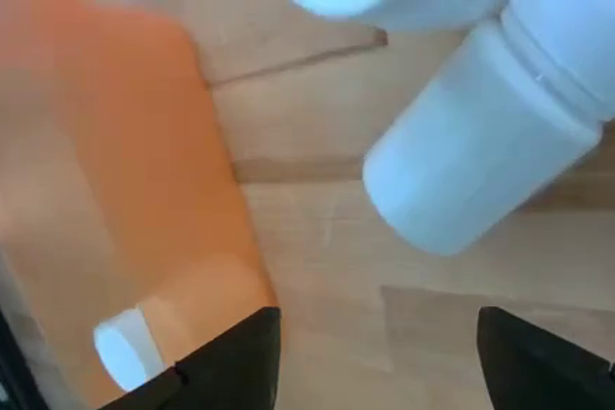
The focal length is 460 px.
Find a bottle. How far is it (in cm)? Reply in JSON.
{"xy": [551, 68], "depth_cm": 9.5}
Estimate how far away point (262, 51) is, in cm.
17.8
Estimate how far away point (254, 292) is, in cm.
22.1
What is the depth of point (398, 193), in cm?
12.3
